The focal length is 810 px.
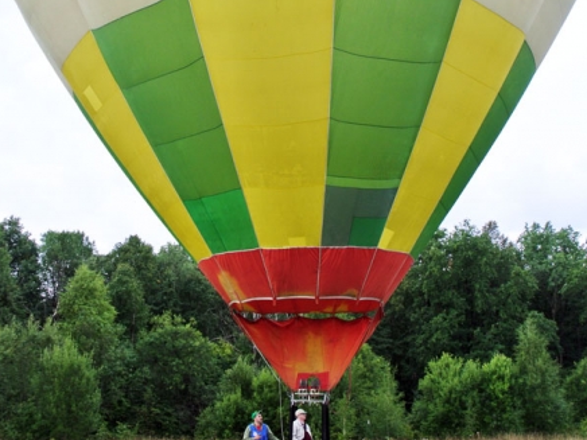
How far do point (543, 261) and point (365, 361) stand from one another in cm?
2417

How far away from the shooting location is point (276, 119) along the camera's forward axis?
7349 millimetres

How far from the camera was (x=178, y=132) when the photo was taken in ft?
25.2

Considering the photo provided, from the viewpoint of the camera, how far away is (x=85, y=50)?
8.09m

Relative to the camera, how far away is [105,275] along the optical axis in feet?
155

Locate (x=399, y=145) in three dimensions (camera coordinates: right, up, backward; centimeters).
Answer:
(100, 70, -768)

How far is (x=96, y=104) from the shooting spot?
822cm

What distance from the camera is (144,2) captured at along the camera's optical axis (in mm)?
7402

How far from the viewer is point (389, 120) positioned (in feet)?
24.7

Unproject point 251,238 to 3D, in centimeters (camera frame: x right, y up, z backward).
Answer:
(-41, -18, -771)

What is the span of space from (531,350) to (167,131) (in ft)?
67.1

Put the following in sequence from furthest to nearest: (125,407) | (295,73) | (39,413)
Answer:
(125,407) → (39,413) → (295,73)

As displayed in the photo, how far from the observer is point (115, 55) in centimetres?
773

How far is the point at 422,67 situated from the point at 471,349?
105 ft

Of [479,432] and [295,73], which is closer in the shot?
[295,73]

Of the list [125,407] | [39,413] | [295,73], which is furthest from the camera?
[125,407]

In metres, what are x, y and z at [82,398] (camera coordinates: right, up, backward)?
(-5.71, -4.85, -21.74)

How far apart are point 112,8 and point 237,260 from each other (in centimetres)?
266

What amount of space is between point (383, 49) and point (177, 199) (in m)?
2.50

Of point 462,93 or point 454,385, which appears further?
point 454,385

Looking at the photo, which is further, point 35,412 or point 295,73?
point 35,412

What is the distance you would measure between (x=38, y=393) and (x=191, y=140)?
660 inches

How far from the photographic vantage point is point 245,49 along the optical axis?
283 inches
